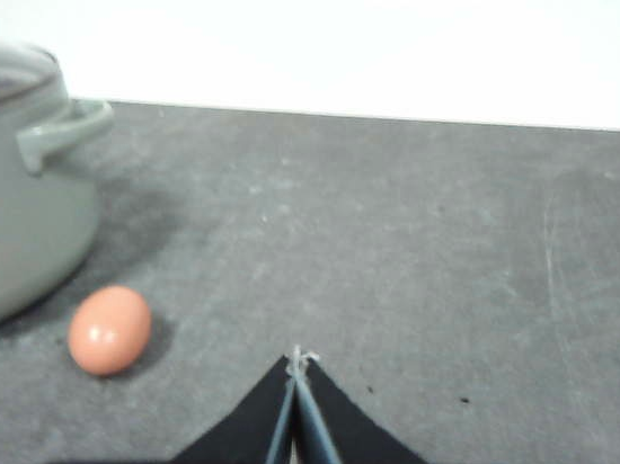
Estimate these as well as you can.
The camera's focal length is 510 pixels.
Left of the end effector or right of it, where's the pot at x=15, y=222?
left
Left of the end effector or right of it, where's the egg?
left
How far is the egg beyond where the jaws currently end, along the gripper axis? (in cm) No need to be exact. Digits only.
13
how much further forward from the jaw tips to the pot
(in cm) No need to be exact. Digits only.
17
